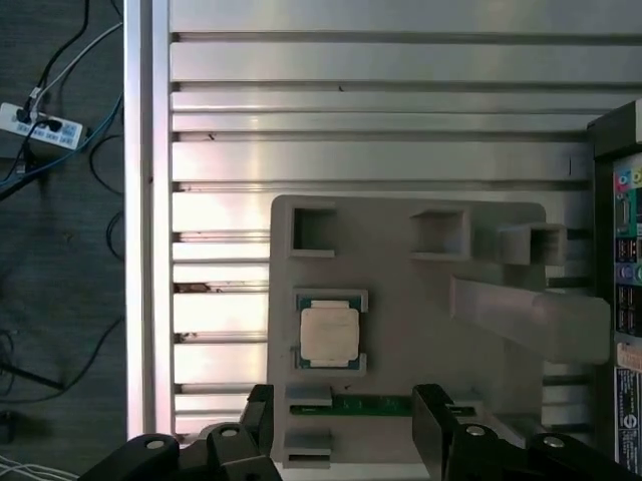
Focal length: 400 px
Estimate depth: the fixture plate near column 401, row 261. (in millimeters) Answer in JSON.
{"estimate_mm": 308}
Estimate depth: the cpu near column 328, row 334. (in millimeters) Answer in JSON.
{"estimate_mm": 291}
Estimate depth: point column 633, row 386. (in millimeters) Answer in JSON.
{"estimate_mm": 292}
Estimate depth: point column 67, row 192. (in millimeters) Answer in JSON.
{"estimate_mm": 1097}
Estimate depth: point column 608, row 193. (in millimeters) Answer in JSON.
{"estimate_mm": 300}
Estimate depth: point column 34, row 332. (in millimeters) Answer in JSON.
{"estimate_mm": 1103}
